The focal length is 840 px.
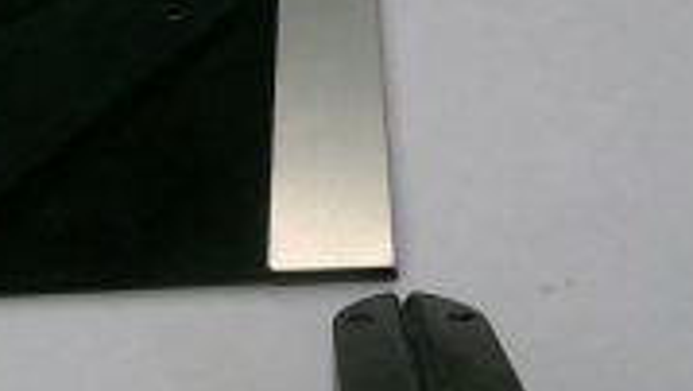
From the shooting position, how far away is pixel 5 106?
0.729 ft

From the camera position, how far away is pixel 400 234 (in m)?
0.20

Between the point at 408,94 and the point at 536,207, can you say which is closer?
the point at 536,207

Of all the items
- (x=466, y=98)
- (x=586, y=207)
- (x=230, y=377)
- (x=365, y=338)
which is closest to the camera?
(x=365, y=338)

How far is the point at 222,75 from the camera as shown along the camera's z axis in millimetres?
235

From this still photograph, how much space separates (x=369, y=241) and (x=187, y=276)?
0.04m

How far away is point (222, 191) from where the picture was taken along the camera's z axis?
8.18 inches

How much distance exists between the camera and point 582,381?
17.3 cm

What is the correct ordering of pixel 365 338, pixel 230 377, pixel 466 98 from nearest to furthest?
pixel 365 338, pixel 230 377, pixel 466 98

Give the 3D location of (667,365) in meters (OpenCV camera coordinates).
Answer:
(0.068, 0.036, 0.175)

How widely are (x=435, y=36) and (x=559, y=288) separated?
88 millimetres

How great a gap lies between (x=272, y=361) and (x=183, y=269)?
32 millimetres

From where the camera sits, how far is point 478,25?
24.6cm

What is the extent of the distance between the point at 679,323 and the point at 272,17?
0.14 metres

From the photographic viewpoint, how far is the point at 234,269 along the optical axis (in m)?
0.19

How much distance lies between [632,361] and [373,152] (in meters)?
0.08

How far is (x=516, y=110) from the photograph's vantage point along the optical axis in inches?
8.82

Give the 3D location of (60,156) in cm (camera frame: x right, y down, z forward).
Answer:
(-7.2, -0.9, 21.4)

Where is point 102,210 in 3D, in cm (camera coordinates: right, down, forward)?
(-5.9, 0.4, 20.5)

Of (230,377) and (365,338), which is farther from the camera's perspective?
(230,377)

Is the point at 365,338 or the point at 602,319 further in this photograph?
the point at 602,319

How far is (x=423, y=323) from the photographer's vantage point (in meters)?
0.10

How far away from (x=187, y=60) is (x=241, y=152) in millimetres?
39
